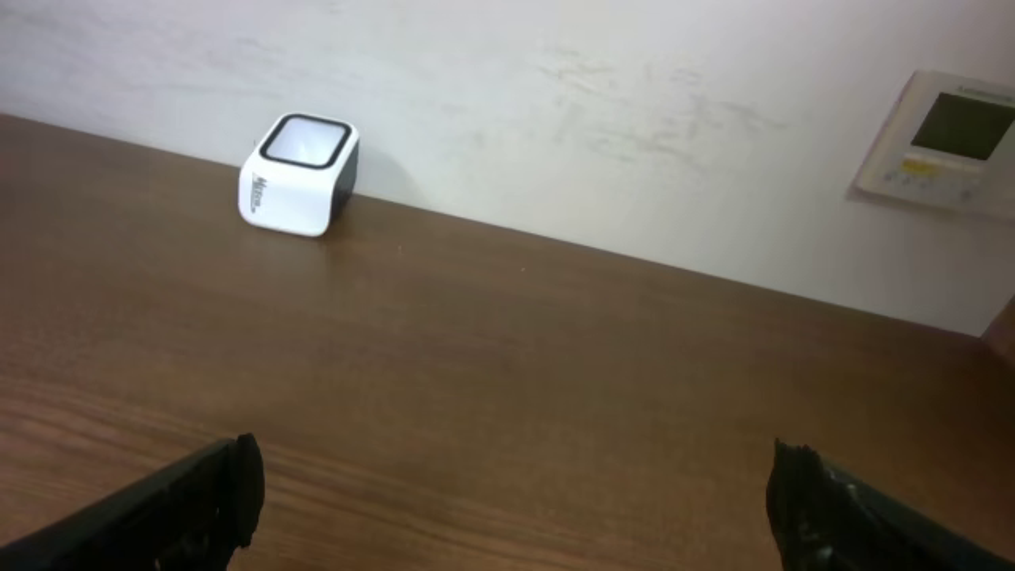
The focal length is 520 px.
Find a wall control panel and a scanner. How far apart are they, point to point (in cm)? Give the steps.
Wall control panel: at (949, 135), depth ≈ 52.5 cm
Scanner: at (298, 175), depth ≈ 49.3 cm
Offset across the image ≈ 65.7 cm
Depth offset = 52.5 − 49.3 = 3.2 cm
Total distance = √(offset across the image² + depth offset²) = √(65.7² + 3.2²) = 65.8 cm
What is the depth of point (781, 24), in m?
0.501
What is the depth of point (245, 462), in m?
0.092
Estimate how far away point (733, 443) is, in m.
0.374
